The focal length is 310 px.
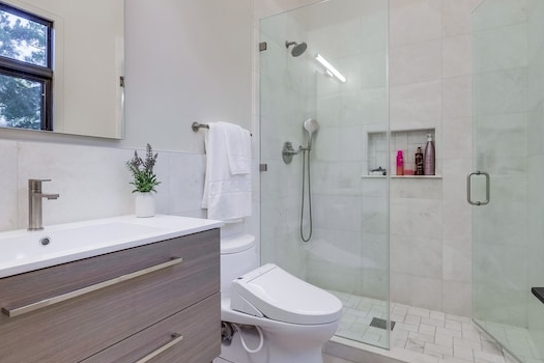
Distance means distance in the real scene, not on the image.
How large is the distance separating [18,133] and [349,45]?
1.94 metres

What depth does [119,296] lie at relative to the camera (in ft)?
2.59

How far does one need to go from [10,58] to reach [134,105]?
1.44ft

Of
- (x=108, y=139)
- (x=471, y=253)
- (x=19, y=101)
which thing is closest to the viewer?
(x=19, y=101)

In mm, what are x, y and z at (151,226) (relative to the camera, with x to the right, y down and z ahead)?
(-445, 166, 1131)

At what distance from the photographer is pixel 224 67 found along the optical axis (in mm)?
1871

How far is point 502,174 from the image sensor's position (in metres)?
1.89

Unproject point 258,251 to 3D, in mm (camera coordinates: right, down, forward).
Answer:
(-96, 494, 2169)

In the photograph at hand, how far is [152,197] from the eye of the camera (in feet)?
4.26

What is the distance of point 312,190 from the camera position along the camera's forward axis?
2327mm

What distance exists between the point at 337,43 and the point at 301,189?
109 cm

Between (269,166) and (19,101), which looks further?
(269,166)

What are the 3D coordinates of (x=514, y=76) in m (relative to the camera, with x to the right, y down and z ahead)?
(1.47, -0.64, 1.85)

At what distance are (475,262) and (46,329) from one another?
240 centimetres

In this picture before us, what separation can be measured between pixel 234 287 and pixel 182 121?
0.87 m

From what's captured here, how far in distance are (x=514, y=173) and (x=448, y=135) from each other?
541 mm

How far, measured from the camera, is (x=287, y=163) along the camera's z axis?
7.64 ft

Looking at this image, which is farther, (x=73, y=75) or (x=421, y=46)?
(x=421, y=46)

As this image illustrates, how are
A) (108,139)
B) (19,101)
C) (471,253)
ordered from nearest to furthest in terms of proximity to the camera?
(19,101) < (108,139) < (471,253)

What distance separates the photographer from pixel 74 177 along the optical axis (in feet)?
3.71

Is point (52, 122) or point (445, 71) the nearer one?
point (52, 122)

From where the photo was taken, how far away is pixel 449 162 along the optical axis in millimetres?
2252

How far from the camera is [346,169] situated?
7.17 ft
